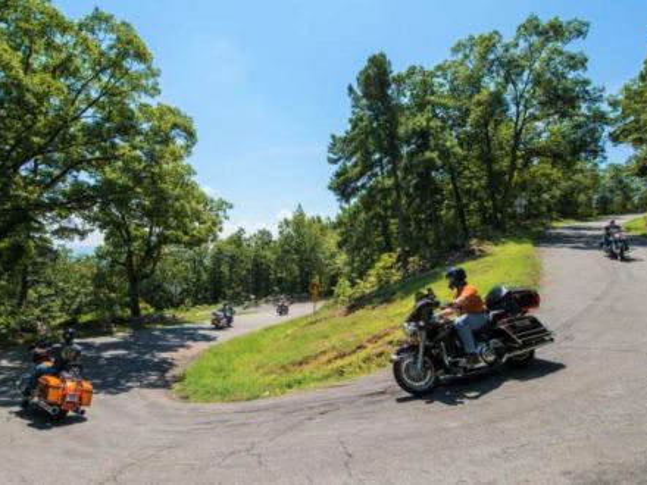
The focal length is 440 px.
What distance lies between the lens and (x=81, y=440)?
6904mm

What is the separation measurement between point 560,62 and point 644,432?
32.0m

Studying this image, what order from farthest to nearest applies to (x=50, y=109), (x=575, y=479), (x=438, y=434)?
(x=50, y=109) > (x=438, y=434) > (x=575, y=479)

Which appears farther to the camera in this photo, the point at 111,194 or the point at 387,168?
the point at 387,168

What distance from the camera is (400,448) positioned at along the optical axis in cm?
525

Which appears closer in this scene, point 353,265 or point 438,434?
point 438,434

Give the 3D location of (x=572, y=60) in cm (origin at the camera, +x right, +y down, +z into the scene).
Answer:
(1670, -1224, 3048)

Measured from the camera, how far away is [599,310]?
34.0 feet

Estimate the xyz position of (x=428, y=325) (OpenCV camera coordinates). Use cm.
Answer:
(169, 135, 720)

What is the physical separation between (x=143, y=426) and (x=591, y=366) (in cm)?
765

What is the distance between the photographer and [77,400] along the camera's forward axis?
8.03 m

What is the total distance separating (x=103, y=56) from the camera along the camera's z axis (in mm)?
17357

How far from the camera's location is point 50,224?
21194mm

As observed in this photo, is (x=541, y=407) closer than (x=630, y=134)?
Yes

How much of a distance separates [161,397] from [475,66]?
30740 mm

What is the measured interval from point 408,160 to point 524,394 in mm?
24738

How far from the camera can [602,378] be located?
6520 mm

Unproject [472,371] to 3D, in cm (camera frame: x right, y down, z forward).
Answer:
(256, 222, 770)

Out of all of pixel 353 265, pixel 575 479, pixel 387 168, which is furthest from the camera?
pixel 353 265

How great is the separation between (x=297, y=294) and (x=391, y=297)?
54.6 meters

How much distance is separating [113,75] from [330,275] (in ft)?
201

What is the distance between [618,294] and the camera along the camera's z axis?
465 inches

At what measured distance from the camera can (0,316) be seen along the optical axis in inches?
1001
